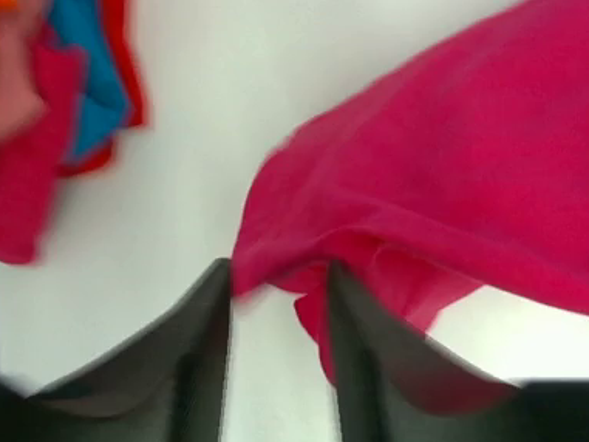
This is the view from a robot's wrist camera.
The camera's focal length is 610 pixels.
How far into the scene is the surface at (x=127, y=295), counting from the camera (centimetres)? approx. 46.2 cm
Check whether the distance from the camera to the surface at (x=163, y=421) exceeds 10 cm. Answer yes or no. no
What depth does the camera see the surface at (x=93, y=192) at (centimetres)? approx. 48.0 cm
